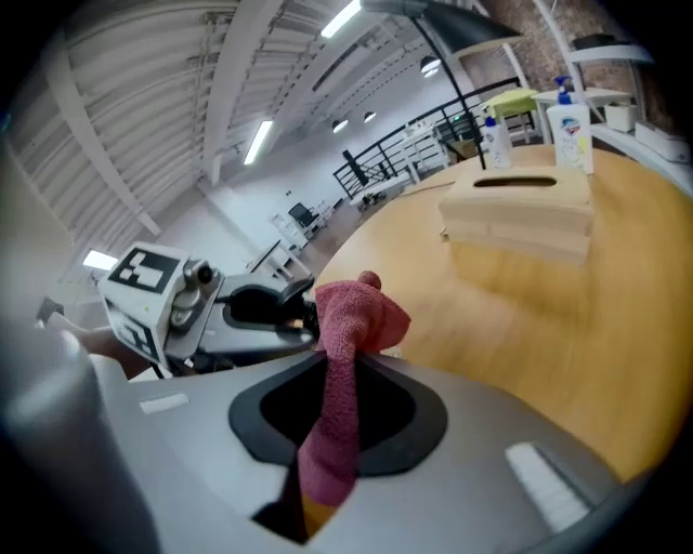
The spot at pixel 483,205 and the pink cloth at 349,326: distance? 24 centimeters
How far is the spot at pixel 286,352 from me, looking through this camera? 11 centimeters
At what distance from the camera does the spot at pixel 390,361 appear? 8 centimeters
